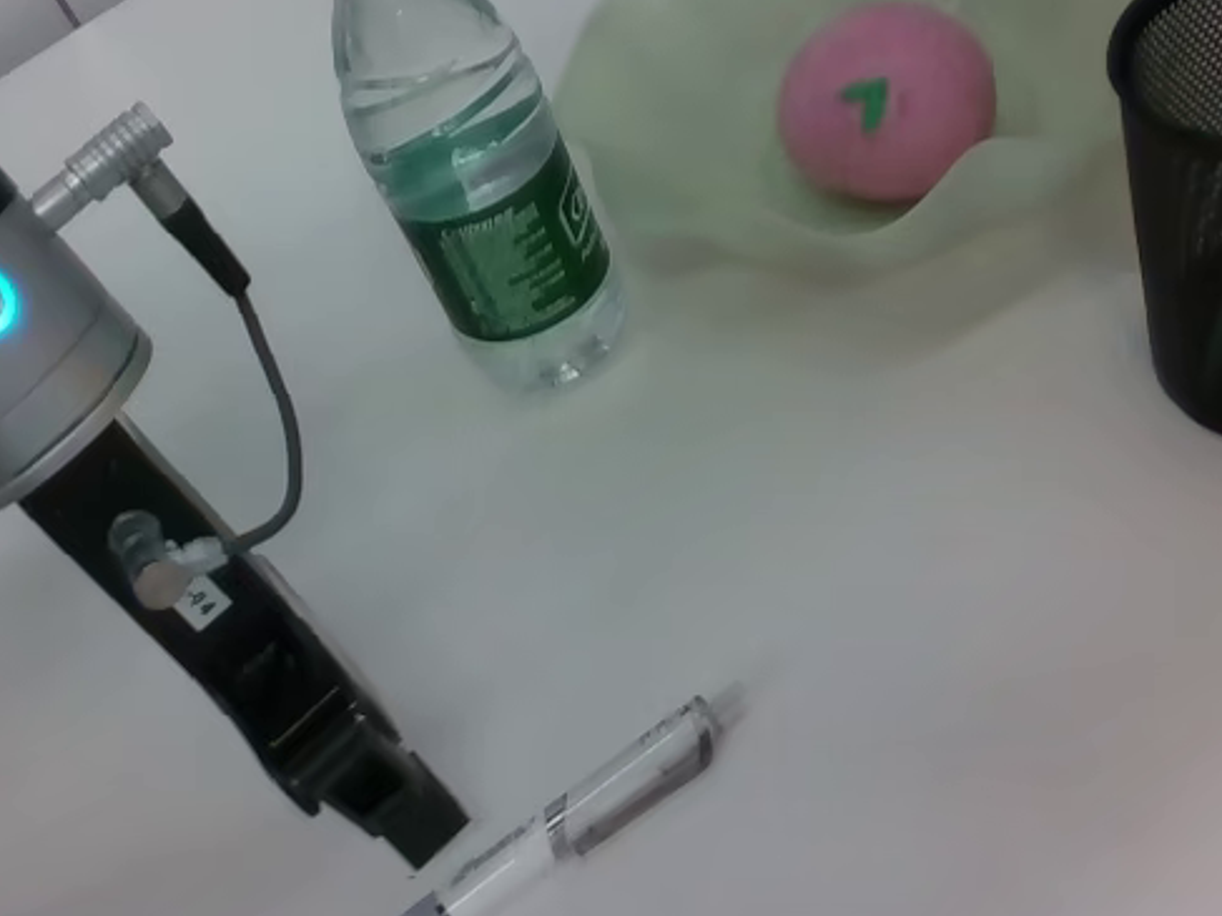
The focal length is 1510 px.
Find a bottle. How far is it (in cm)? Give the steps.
Pixel: (447, 114)
Edge pixels: (369, 172), (539, 87)
Size in the image = √((539 - 369)² + (172 - 87)²) = 190 px
True size ≈ 5.8 cm
Distance = focal length × true size / size in the image = 1510 × 5.8 / 190 = 46.1 cm
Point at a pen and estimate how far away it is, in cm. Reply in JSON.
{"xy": [671, 754], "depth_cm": 39.6}
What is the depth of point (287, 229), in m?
0.650
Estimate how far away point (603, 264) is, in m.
0.497
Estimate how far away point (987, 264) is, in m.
0.479
